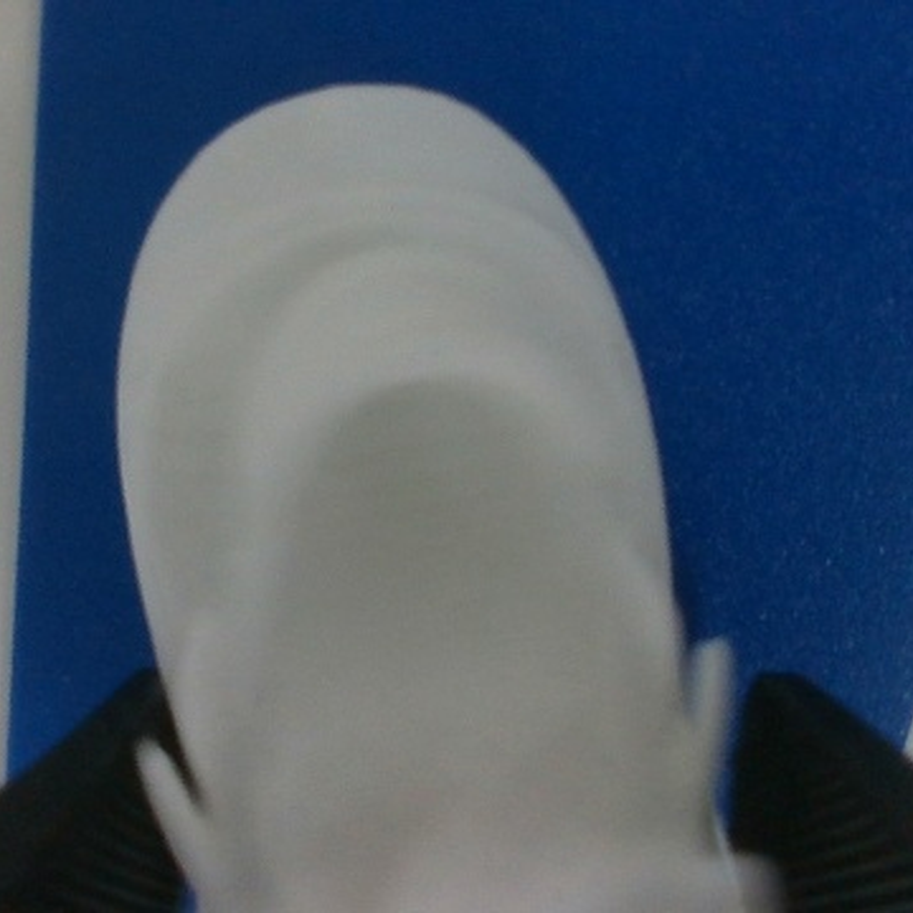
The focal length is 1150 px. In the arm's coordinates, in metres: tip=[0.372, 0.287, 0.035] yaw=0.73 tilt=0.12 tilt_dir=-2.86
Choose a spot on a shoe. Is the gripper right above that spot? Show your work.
Shoe: pixel (399, 511)
Where the gripper would land: (463, 747)
Error right in the picture ≈ -0.008 m
Error up in the picture ≈ 0.023 m
Picture right, in the arm's axes = (cos(yaw), sin(yaw)) = (cos(0.73), sin(0.73)) = (0.745, 0.667)
Picture up, in the arm's axes = (-sin(yaw), cos(yaw)) = (-0.667, 0.745)
Move = error right · picture right + error up · picture up = -0.008 · (0.745, 0.667) + 0.023 · (-0.667, 0.745) = (-0.021, 0.012) m
New position = tip + move = (0.372, 0.287) + (-0.021, 0.012) = (0.351, 0.299) m
Distance to move = √((-0.021)² + 0.012²) = 0.024 m
Lined up (within 0.02 m)? 0.024 ≥ 0.02, so no
